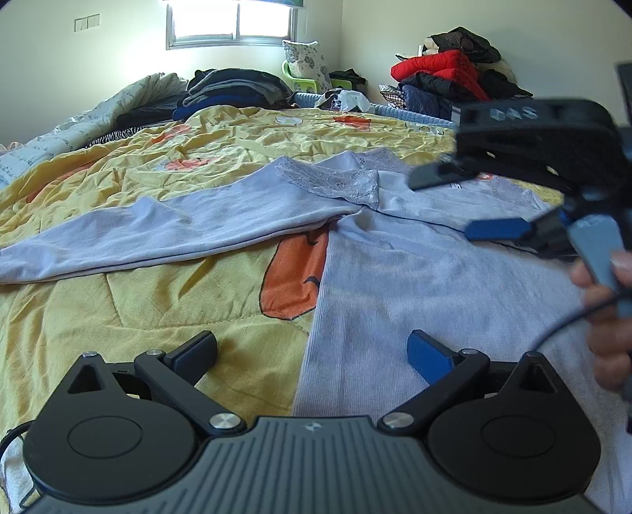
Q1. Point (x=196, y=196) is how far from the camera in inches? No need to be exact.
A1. 11 inches, roughly.

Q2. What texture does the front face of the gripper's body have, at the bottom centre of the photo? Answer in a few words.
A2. Ridged, with vertical grooves

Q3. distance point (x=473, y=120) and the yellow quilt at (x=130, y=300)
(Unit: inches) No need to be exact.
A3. Close to 8 inches.

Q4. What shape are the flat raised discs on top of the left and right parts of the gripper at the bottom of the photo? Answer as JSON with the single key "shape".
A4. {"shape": "round"}

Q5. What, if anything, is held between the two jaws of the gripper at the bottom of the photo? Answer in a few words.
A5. Nothing

